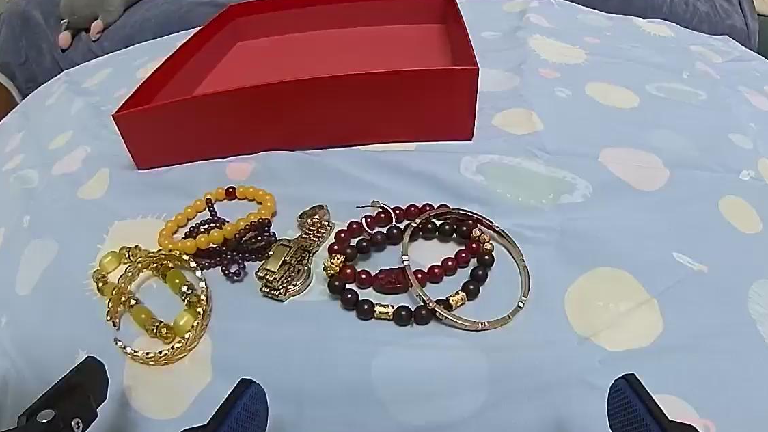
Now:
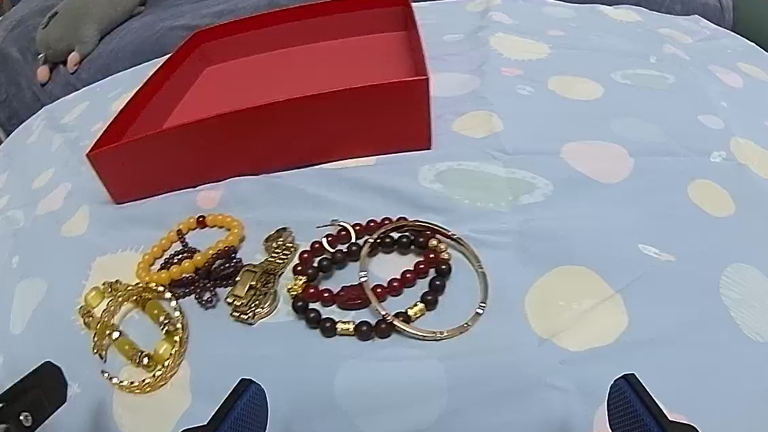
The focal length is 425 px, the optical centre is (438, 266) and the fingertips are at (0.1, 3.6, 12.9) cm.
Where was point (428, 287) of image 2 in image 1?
[470, 276]
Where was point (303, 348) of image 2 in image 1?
[336, 330]
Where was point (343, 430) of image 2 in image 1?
[375, 417]
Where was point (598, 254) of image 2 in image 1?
[635, 259]
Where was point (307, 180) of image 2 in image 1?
[344, 160]
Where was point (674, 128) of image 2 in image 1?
[705, 144]
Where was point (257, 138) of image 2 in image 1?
[296, 113]
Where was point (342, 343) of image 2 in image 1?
[378, 327]
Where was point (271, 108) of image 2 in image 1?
[310, 84]
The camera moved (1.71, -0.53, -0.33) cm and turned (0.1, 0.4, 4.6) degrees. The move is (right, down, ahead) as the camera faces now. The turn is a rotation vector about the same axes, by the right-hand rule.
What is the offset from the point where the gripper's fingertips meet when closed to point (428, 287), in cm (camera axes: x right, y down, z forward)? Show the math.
Same point in image 1: (470, 276)
Lens distortion: small
Corrected for the turn = (470, 276) rotated by (-0.1, -0.4, -4.6) degrees = (468, 274)
Disparity in x = 468 − 428 = 40 px
Pixels from centre = 468 − 438 = 30 px
Depth = (focal length × move right − pixels from centre × move ahead) ÷ disparity = (425 × 1.71 − 30 × (-0.33)) ÷ 40 = (726.75 − (-9.9)) ÷ 40 = 736.65 ÷ 40 = 18.4 cm
Right of the camera = (x − centre x) × depth ÷ focal length = (428 − 438) × 18.4 ÷ 425 = -0.4 cm
Down from the camera = (y − centre y) × depth ÷ focal length = (287 − 266) × 18.4 ÷ 425 = 0.9 cm
Offset = (right, down, depth) − fingertips = (-0.4, 0.9, 18.4) − (0.1, 3.6, 12.9) = (-0.5, -2.7, 5.5) cm
Between the fingers? no
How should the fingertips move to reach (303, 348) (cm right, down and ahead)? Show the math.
Same point in image 1: (336, 330)
Lens distortion: too large to triangulate
Depth ≈ 17.3 cm
Right of the camera ≈ -5.8 cm
Down from the camera ≈ 3.5 cm
Offset = (right, down, depth) − fingertips = (-5.8, 3.5, 17.3) − (0.1, 3.6, 12.9) = (-5.9, -0.1, 4.4) cm
Between the fingers? no
